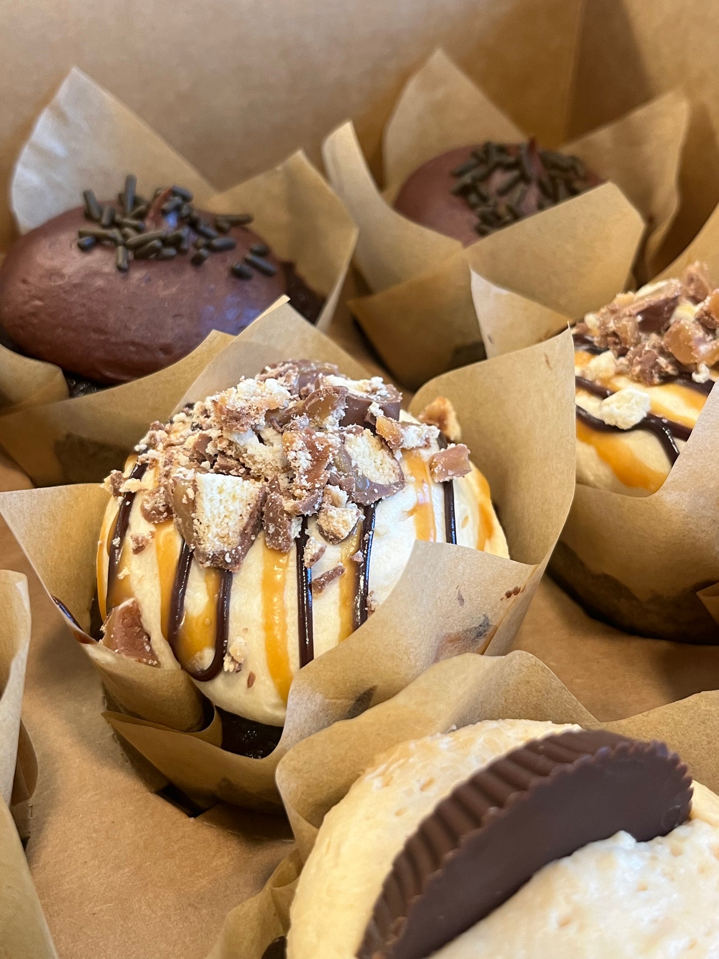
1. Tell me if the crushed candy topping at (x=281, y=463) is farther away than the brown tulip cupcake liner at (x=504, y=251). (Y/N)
N
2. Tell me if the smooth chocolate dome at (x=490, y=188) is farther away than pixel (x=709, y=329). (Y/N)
Y
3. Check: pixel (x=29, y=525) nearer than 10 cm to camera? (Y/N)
N
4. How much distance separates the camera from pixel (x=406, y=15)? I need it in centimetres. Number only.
39.7
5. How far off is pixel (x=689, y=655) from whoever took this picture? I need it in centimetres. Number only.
29.7
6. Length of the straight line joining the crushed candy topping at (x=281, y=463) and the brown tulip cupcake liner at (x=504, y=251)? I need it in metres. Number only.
0.118
